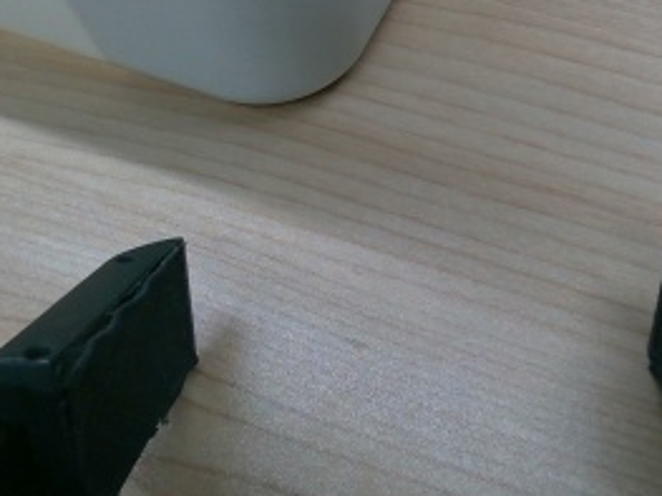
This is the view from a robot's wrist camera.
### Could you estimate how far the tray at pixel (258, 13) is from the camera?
The depth is 10.1 cm.

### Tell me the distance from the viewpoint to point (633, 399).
About 9.3 cm.

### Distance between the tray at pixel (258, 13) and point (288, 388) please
Close to 6.9 cm.

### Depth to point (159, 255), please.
It's about 8.3 cm away.

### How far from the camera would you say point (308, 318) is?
The depth is 10.6 cm.

